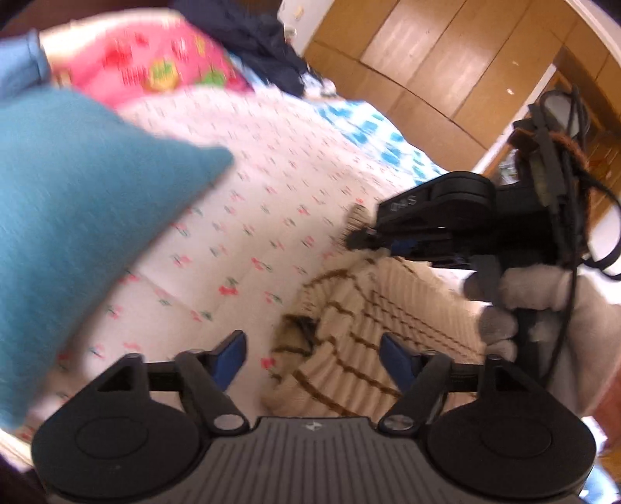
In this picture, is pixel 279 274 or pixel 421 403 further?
pixel 279 274

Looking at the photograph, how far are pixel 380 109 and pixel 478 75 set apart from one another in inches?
34.64

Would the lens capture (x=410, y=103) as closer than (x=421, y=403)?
No

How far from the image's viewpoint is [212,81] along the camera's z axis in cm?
45.8

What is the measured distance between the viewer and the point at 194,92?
0.395m

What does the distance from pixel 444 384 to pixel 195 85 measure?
0.552 m

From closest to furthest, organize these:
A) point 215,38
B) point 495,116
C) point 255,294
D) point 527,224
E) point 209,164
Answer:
point 527,224
point 255,294
point 209,164
point 215,38
point 495,116

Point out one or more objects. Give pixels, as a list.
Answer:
- sweater (361, 322)

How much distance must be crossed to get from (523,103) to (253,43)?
225.2 centimetres

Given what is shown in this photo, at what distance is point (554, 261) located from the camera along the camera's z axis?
118mm

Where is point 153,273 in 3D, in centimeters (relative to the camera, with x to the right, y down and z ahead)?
(-11.7, 0.3, 19.0)

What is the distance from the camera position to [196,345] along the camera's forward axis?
165 mm

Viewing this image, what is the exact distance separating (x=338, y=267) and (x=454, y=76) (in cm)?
230.5

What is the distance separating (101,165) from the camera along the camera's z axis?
0.137m

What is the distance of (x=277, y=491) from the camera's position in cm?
4.1

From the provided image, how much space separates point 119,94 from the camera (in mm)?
274

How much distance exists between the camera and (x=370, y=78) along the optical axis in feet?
6.139

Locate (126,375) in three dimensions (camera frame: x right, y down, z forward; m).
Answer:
(-0.061, 0.034, 0.076)
